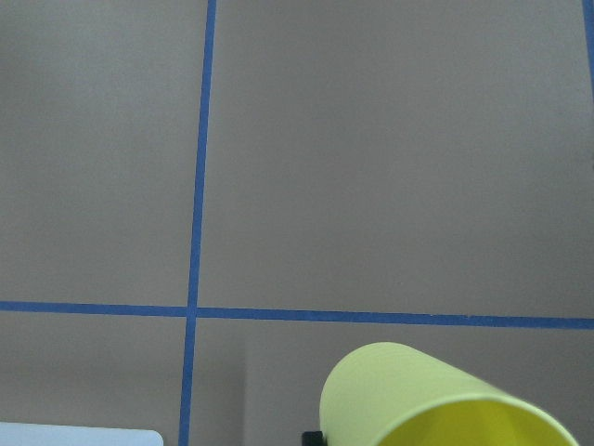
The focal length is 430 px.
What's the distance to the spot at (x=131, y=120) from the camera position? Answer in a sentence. The spot at (x=131, y=120) has a depth from the camera of 47.4 centimeters.
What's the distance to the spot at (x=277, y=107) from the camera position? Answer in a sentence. The spot at (x=277, y=107) has a depth from the camera of 45.7 centimeters.
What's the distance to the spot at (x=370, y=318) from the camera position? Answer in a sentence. The spot at (x=370, y=318) has a depth from the camera of 41.2 centimeters.
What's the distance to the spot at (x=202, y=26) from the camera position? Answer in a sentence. The spot at (x=202, y=26) has a depth from the camera of 48.3 centimeters.
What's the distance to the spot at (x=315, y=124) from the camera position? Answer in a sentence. The spot at (x=315, y=124) has a depth from the camera of 45.0 centimeters.
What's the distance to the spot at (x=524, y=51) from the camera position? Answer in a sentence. The spot at (x=524, y=51) has a depth from the camera of 43.7 centimeters.
